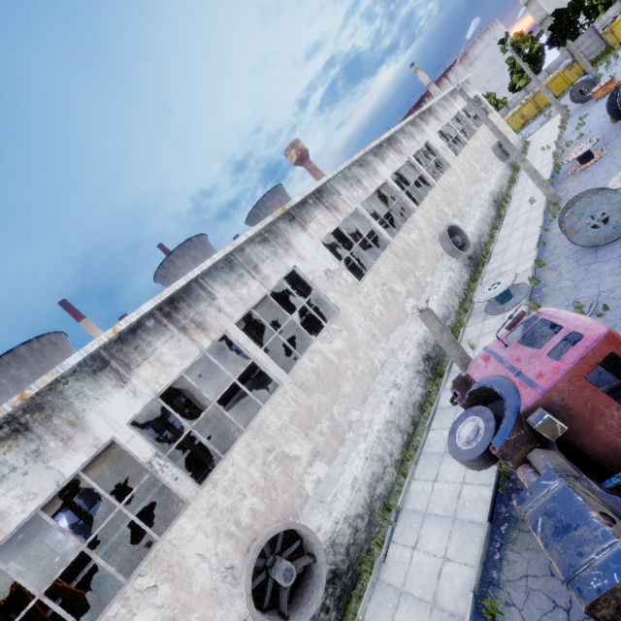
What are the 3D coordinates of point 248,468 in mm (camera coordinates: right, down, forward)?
(-1772, 4535, 8930)

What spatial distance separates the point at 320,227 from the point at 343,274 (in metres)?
2.43

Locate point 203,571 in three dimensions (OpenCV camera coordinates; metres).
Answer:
(-2.61, 6.38, 7.57)

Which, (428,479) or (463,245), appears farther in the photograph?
(463,245)

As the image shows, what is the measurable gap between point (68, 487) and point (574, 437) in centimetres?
2402

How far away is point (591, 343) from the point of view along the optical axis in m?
5.22

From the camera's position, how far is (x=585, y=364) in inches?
206

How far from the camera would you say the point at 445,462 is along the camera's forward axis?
10.0 m

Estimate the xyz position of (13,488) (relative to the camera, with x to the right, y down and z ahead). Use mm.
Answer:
(-6323, 3786, 6602)

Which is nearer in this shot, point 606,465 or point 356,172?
point 606,465

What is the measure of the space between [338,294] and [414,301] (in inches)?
181

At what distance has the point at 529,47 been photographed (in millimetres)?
46562

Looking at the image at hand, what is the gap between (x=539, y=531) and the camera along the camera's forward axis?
4.03m

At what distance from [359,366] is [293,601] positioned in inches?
284

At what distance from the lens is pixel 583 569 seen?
3408mm

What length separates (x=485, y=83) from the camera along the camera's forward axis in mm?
71938

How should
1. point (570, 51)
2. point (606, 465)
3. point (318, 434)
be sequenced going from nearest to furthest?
point (606, 465)
point (318, 434)
point (570, 51)

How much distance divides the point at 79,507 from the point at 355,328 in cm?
2201

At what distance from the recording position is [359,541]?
962 cm

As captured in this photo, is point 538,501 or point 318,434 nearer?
point 538,501

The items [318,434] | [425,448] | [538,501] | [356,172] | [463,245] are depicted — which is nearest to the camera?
[538,501]

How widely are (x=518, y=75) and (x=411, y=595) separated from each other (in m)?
68.0

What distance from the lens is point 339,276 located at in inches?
533
